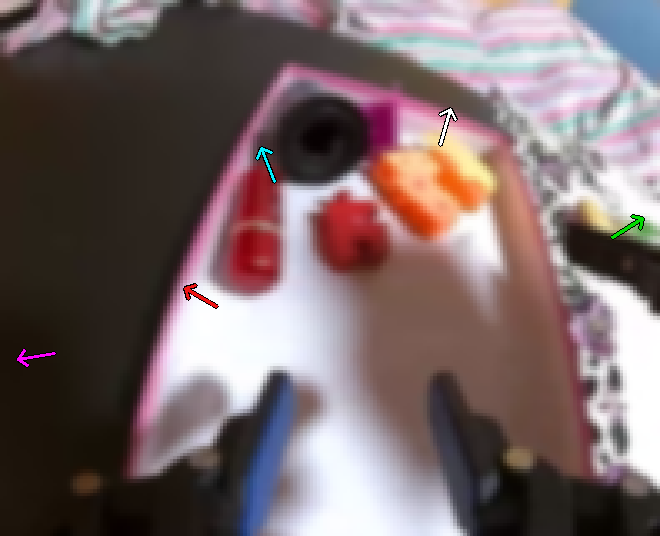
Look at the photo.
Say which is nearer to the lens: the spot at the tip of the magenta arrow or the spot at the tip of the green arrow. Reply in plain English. I'd say the spot at the tip of the magenta arrow.
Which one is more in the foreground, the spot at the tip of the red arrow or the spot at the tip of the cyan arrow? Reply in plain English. The spot at the tip of the red arrow, I think.
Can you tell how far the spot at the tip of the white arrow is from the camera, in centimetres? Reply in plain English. Roughly 38.3 cm from the viewpoint.
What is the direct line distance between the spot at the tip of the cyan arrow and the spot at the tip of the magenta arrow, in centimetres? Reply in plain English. 17.8 cm
